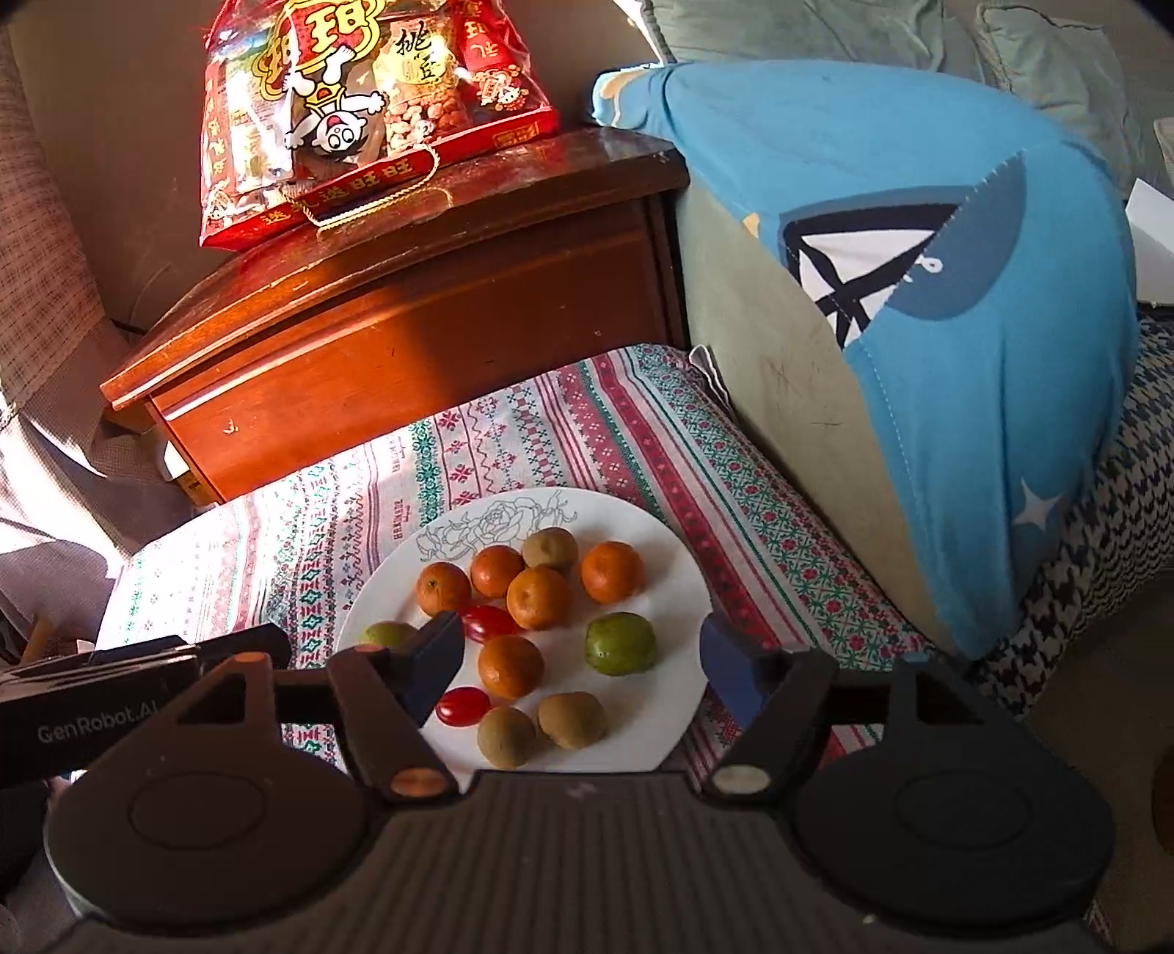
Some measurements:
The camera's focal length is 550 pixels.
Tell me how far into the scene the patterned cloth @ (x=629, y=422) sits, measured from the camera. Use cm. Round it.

about 37 centimeters

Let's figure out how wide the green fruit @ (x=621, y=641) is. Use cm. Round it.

about 3 centimeters

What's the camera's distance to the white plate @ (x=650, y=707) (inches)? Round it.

about 9 inches

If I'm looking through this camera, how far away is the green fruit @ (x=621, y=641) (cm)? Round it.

about 23 centimeters

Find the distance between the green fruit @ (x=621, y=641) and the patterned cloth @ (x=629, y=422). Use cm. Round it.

about 18 centimeters

